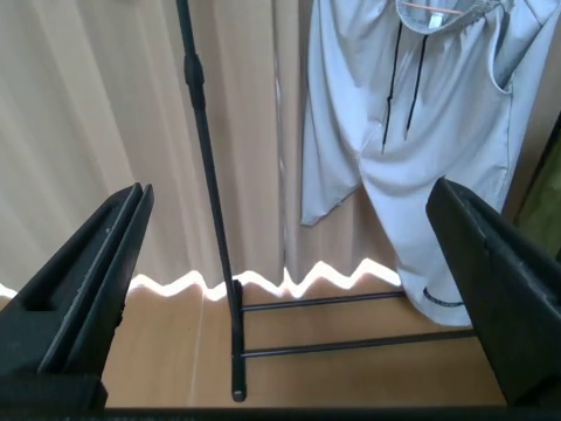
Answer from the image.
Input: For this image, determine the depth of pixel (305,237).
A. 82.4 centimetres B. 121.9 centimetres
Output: B.
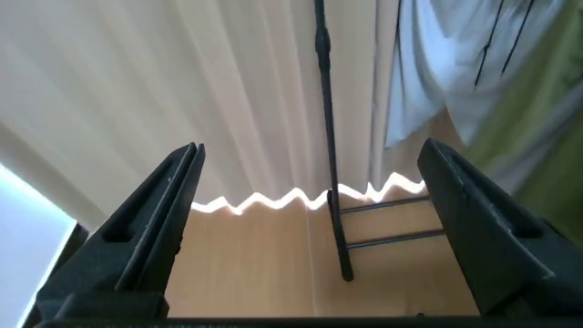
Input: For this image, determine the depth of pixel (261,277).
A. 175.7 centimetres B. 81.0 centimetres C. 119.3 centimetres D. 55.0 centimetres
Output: C.
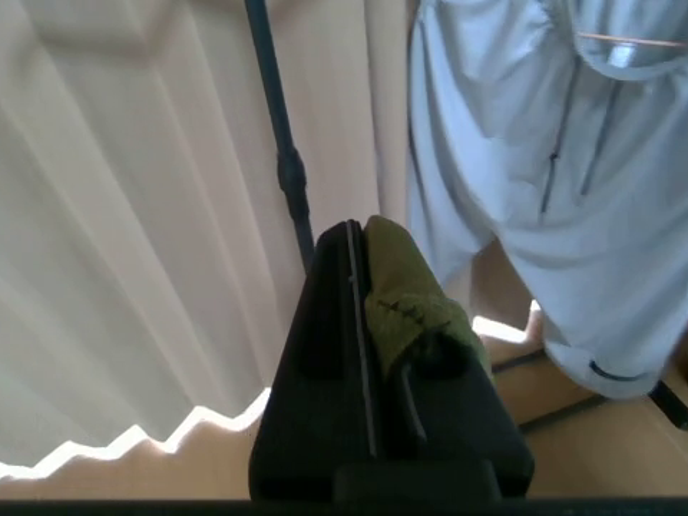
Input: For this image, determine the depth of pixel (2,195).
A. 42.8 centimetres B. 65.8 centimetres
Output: B.
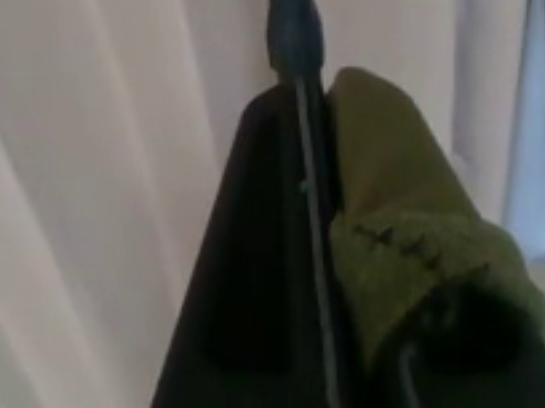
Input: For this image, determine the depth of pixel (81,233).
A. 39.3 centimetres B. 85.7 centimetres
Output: B.
